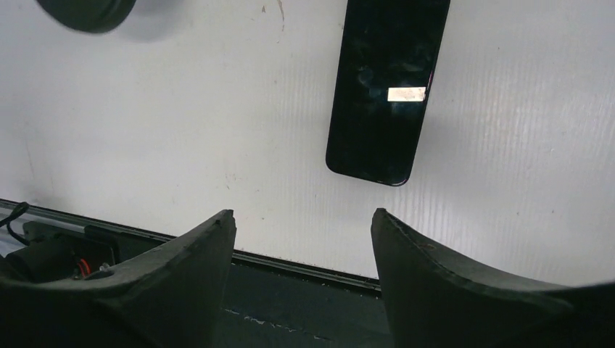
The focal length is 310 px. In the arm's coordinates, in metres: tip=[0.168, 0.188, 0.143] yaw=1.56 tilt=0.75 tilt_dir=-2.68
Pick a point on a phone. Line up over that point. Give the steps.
Phone: at (394, 28)
Going straight down, the gripper lands at: (364, 168)
Gap right in the image ≈ 0.019 m
Gap up in the image ≈ 0.104 m
Image right, in the arm's axes = (cos(yaw), sin(yaw)) = (cos(1.56), sin(1.56)) = (0.011, 1.000)
Image up, in the arm's axes = (-sin(yaw), cos(yaw)) = (-1.000, 0.011)
Move = gap right * image right + gap up * image up = 0.019 * (0.011, 1.000) + 0.104 * (-1.000, 0.011) = (-0.104, 0.020) m
New position = tip + move = (0.168, 0.188) + (-0.104, 0.020) = (0.064, 0.208) m
Distance to move = sqrt((-0.104)^2 + 0.020^2) = 0.106 m
Lined up to begin with (within 0.02 m)? 0.106 >= 0.02, so no
